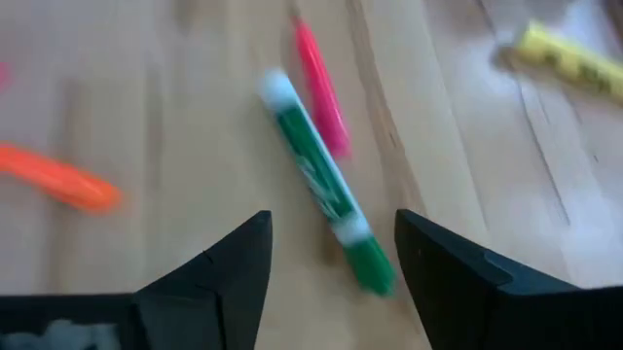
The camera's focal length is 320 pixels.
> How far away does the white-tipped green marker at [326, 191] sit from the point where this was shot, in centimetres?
I'd say 15.3 cm.
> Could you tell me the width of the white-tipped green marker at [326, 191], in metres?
0.017 m
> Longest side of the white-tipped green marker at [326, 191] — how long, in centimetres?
About 13.5 cm, I think.
